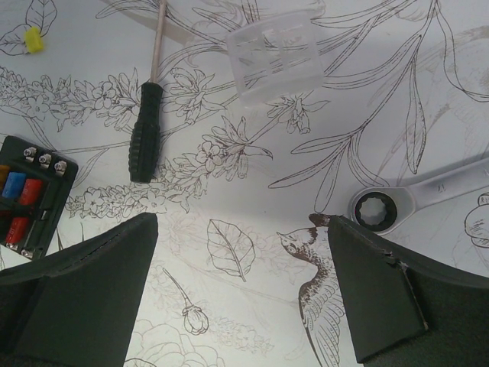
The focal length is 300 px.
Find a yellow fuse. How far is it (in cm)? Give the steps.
Pixel: (33, 38)
Endpoints: (30, 28), (36, 51)
Apparent span = sqrt((36 - 30)**2 + (51 - 28)**2) = 24 px
True span ~ 2.1 cm
Distance from the camera = focal length * true span / apparent span = 300 * 2.1 / 24 = 26.2 cm
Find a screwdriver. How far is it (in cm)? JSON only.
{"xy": [145, 138], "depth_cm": 21.5}
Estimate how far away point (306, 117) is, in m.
0.21
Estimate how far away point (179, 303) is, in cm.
22.3
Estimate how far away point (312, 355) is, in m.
0.21
